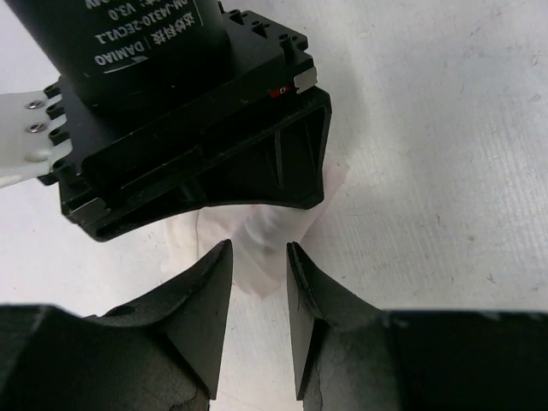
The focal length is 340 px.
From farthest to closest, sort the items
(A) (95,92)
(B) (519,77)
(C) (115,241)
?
1. (C) (115,241)
2. (B) (519,77)
3. (A) (95,92)

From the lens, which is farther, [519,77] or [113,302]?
[113,302]

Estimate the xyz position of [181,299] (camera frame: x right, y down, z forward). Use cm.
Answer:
(-2.2, 2.2, 8.2)

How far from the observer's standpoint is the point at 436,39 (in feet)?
0.59

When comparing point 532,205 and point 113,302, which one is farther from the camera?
point 113,302

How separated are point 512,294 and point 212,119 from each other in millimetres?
183

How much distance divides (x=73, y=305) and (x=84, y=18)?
0.29 m

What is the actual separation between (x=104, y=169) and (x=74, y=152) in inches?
0.41

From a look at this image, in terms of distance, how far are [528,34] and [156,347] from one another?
0.707 ft

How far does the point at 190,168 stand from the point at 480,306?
0.575 ft

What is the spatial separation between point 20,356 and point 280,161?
12.7 cm

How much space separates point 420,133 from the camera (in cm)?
18.8

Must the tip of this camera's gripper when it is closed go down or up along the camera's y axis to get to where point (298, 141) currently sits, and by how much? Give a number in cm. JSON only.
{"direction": "up", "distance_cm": 4.7}

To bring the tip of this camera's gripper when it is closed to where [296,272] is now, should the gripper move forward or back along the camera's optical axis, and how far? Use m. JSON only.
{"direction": "back", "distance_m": 0.045}

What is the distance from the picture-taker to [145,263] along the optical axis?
266 mm

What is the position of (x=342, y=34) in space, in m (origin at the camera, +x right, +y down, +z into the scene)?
(0.042, -0.103, 0.197)

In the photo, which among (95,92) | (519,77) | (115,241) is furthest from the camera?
(115,241)

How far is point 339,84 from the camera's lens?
201 millimetres

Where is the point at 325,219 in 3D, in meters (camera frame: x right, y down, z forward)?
(0.034, 0.006, 0.212)

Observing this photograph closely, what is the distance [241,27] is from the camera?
121 mm

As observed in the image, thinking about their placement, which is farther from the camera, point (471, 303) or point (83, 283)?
point (83, 283)

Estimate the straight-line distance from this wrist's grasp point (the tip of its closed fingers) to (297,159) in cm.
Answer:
4.4

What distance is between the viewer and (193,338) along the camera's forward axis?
0.08 meters

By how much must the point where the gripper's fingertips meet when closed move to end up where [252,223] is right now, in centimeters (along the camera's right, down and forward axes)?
(-0.8, -0.9, 6.2)

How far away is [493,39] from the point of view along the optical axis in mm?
172

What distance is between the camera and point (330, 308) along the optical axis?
3.01 inches

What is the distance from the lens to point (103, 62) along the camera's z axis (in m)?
0.09
